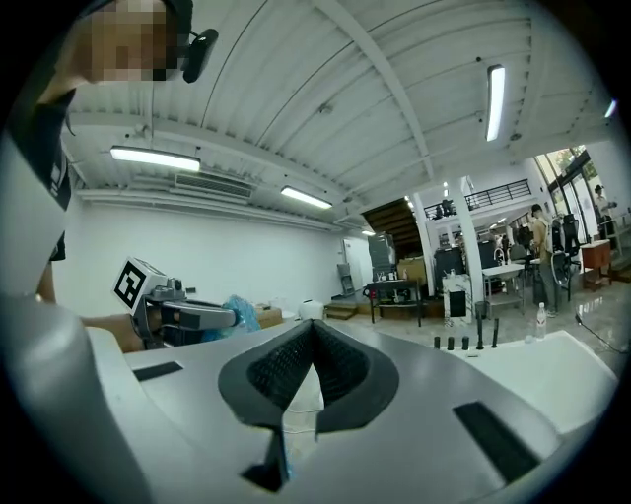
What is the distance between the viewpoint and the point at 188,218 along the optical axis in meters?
2.15

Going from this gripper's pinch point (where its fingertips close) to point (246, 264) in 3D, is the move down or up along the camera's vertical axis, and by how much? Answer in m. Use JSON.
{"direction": "down", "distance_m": 0.215}

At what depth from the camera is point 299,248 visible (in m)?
3.77

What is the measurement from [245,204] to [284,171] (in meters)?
1.08

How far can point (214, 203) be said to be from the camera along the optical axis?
2.10 metres

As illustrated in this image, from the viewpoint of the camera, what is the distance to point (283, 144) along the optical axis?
1.63m

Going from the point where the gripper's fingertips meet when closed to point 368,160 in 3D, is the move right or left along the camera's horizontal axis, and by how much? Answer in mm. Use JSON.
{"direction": "right", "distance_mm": 787}

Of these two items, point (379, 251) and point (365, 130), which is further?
point (379, 251)

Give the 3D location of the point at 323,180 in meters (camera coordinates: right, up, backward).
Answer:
(0.092, 1.215, -2.408)

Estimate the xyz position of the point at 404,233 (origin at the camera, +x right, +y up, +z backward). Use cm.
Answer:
(251.1, 50.2, -395.0)

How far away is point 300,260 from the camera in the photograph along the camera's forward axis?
3.71 meters

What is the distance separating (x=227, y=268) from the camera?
2.51 m

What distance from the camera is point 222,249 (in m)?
2.51

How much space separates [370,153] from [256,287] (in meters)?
3.12

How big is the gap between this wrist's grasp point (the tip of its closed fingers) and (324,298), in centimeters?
412.9

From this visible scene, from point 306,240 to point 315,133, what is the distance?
273.7 cm

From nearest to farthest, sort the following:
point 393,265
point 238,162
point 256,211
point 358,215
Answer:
point 238,162, point 256,211, point 393,265, point 358,215

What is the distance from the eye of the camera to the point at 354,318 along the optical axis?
10.328 ft

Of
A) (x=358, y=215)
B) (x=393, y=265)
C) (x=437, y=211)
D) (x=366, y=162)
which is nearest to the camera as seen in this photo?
(x=366, y=162)

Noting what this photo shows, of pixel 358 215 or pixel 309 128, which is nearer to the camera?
pixel 309 128

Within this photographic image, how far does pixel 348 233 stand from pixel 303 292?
293.7 centimetres

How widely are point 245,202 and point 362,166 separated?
83.21 inches

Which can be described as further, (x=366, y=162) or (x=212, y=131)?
(x=366, y=162)

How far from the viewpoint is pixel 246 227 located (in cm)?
292.3

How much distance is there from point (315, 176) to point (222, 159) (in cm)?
141.2

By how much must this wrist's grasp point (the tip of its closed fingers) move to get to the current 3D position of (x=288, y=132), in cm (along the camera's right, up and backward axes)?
(-34.8, 145.6, -135.1)

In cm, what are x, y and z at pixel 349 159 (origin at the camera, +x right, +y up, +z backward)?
(47.3, 139.4, -203.1)
